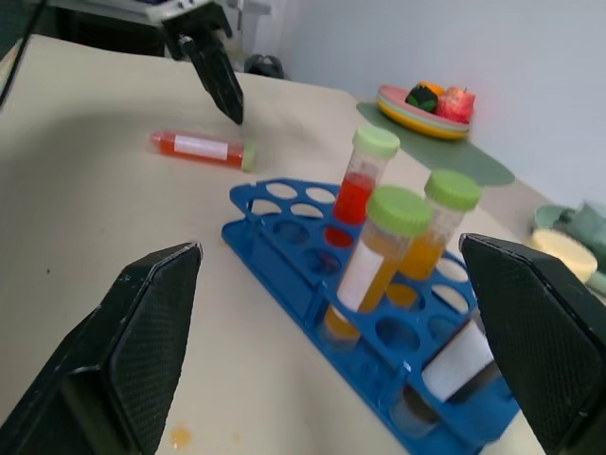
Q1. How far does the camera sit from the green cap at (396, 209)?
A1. 202 mm

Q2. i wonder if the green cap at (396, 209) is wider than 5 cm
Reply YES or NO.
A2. NO

